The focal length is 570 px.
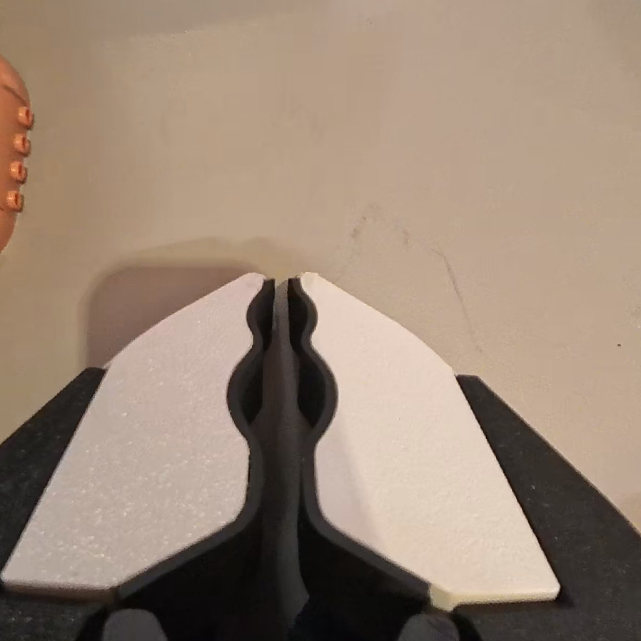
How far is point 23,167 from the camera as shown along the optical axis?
14.4cm

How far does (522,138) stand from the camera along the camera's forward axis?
0.539 ft

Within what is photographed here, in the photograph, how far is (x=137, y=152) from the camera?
153 millimetres

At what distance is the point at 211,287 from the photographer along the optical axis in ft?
0.484

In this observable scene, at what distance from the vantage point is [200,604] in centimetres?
7.1

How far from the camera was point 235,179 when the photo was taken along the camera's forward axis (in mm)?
154

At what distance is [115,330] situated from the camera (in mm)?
143

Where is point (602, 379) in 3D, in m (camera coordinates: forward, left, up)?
(0.152, -0.071, -0.015)

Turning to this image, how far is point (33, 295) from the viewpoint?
0.468ft

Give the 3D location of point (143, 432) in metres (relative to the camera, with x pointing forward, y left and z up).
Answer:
(0.082, 0.026, -0.016)

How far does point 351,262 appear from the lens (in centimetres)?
15.2
